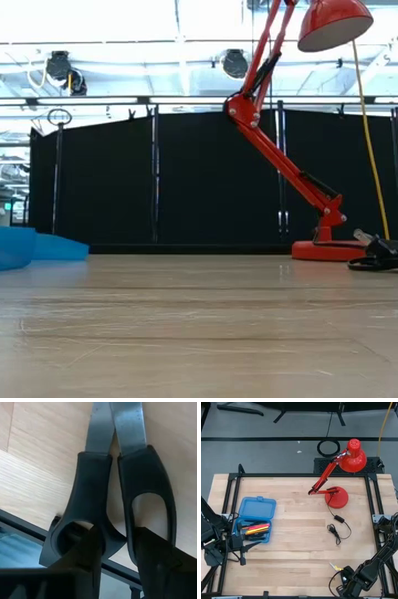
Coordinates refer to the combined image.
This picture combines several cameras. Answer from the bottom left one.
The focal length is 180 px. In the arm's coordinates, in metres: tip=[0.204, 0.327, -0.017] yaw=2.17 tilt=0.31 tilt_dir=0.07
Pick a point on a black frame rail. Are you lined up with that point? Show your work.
Black frame rail: pixel (5, 513)
Going straight down, the gripper lands at: (116, 531)
Offset right in the picture ≈ -0.060 m
Offset up in the picture ≈ 0.017 m
Picture right, in the arm's axes = (cos(yaw), sin(yaw)) = (cos(2.17), sin(2.17)) = (-0.564, 0.826)
Picture up, in the arm's axes = (-sin(yaw), cos(yaw)) = (-0.826, -0.564)
Move = offset right × picture right + offset up × picture up = -0.060 × (-0.564, 0.826) + 0.017 × (-0.826, -0.564) = (0.020, -0.059) m
Target = tip + move = (0.204, 0.327) + (0.020, -0.059) = (0.224, 0.268) m
Length of the move = √(0.020² + (-0.059)²) = 0.062 m
Lined up (within 0.02 m)? 0.062 ≥ 0.02, so no
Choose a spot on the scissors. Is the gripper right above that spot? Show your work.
Scissors: pixel (87, 484)
Going straight down, the gripper lands at: (116, 531)
Offset right in the picture ≈ -0.013 m
Offset up in the picture ≈ 0.041 m
Picture right, in the arm's axes = (cos(yaw), sin(yaw)) = (cos(2.17), sin(2.17)) = (-0.564, 0.826)
Picture up, in the arm's axes = (-sin(yaw), cos(yaw)) = (-0.826, -0.564)
Move = offset right × picture right + offset up × picture up = -0.013 × (-0.564, 0.826) + 0.041 × (-0.826, -0.564) = (-0.027, -0.034) m
Target = tip + move = (0.204, 0.327) + (-0.027, -0.034) = (0.177, 0.293) m
Length of the move = √((-0.027)² + (-0.034)²) = 0.043 m
Lined up (within 0.02 m)? 0.043 ≥ 0.02, so no
